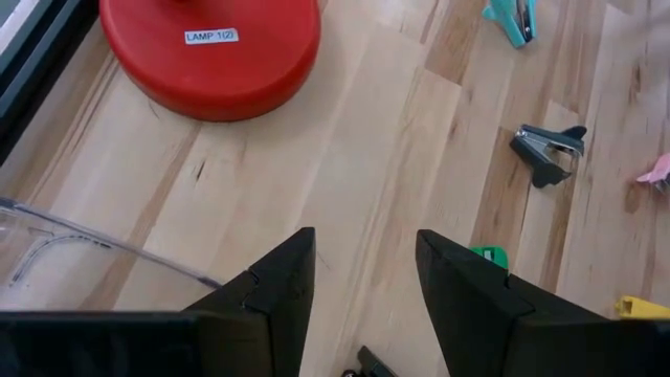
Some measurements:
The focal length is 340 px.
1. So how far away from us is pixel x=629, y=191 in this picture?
321mm
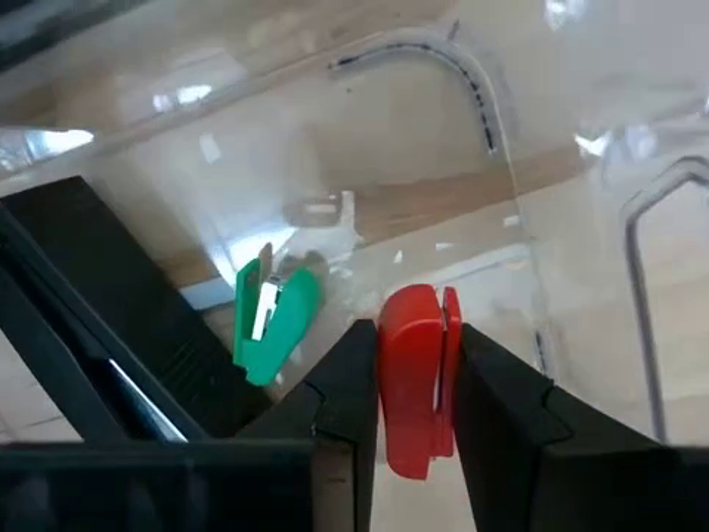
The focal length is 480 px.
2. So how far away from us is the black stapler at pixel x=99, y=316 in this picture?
143mm
